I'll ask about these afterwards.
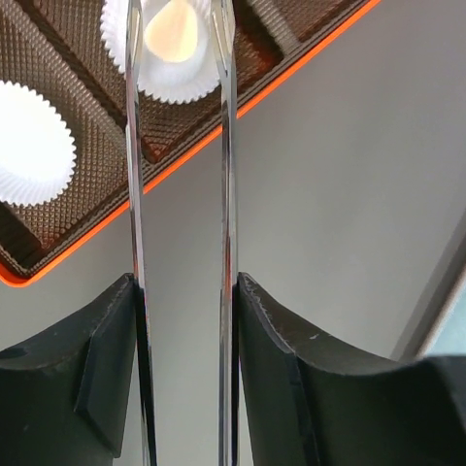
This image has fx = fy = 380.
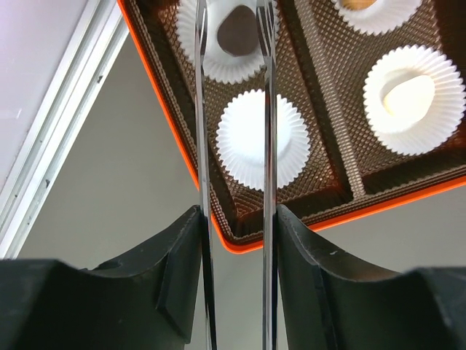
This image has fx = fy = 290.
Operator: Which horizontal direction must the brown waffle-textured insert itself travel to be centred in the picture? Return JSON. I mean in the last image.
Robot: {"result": "left"}
